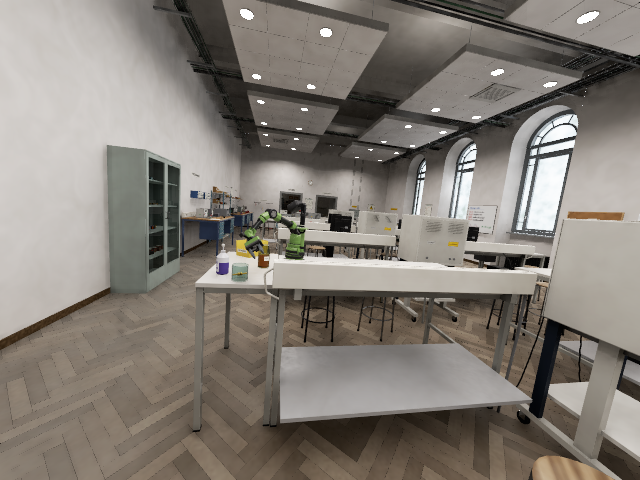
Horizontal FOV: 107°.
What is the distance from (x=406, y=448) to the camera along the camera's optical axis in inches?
54.34

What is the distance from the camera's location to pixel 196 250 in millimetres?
6209

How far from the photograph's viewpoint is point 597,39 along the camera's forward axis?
11.107 ft

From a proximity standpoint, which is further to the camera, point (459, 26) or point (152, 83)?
point (459, 26)

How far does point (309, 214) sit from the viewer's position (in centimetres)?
740.2

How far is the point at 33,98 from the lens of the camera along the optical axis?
203.4cm

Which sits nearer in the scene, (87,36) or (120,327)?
(120,327)

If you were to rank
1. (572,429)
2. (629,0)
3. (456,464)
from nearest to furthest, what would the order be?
(456,464)
(572,429)
(629,0)

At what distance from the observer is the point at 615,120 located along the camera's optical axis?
15.659 feet

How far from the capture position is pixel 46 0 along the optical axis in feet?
6.857

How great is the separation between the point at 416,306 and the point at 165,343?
324.6 centimetres

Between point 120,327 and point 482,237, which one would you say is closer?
point 120,327

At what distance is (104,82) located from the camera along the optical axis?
2.820 meters

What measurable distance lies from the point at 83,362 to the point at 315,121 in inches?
297.35

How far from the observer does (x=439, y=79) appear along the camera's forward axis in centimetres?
467.9

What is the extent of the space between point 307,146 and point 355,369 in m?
10.346

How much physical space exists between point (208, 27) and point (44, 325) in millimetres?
6246

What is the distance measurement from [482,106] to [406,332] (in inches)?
230.24

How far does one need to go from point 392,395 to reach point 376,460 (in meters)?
0.334

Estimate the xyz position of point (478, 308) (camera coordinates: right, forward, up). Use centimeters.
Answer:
(253.3, 376.9, -109.5)

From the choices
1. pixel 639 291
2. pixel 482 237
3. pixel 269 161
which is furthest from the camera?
pixel 269 161

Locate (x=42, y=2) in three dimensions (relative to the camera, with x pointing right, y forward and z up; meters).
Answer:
(-2.420, 2.057, 2.072)

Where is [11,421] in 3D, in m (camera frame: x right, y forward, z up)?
(-1.747, 1.336, -1.028)
